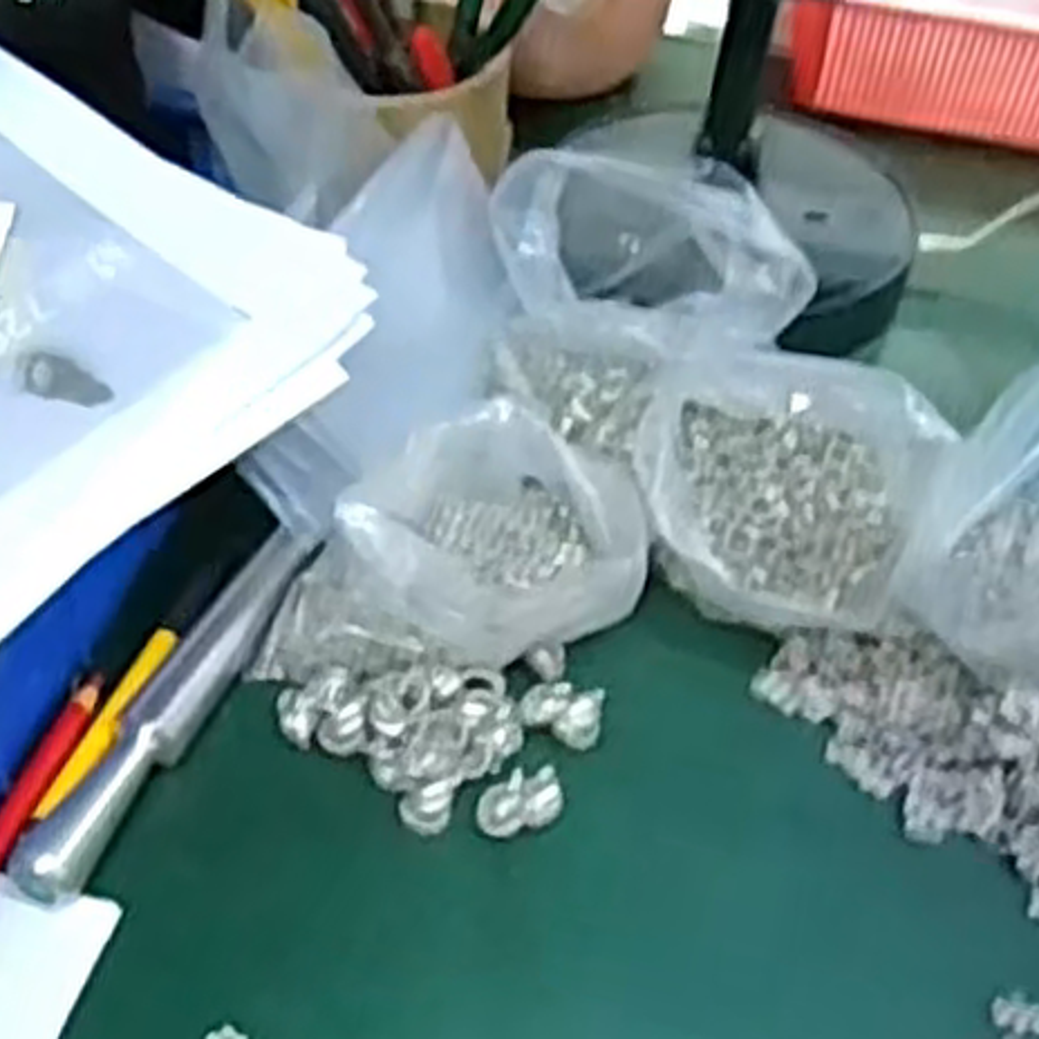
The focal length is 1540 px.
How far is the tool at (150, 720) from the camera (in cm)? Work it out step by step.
Edges: (298, 534), (26, 898)
Actual size across the line of sight ≈ 14.6 cm
Size in the image = √((298 − 26)² + (898 − 534)²) = 454 px
Distance from the camera = focal length × actual size / size in the image = 1540 × 14.6 / 454 = 49.5 cm
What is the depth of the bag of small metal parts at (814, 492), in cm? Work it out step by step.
Edges: (634, 439), (958, 439)
Actual size across the line of sight ≈ 10.8 cm
Size in the image = 958 − 634 = 324 px
Distance from the camera = focal length × actual size / size in the image = 1540 × 10.8 / 324 = 51.3 cm
